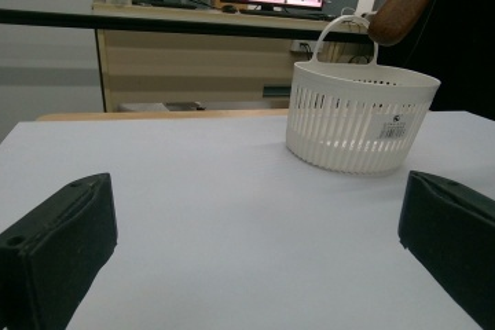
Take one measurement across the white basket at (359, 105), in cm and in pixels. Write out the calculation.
Real size ≈ 14.5 cm
Edge pixels: (294, 71), (417, 128)
Size in the image = √((417 - 294)² + (128 - 71)²) = 136 px
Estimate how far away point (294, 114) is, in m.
0.345
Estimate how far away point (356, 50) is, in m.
1.556
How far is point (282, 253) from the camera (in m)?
0.217
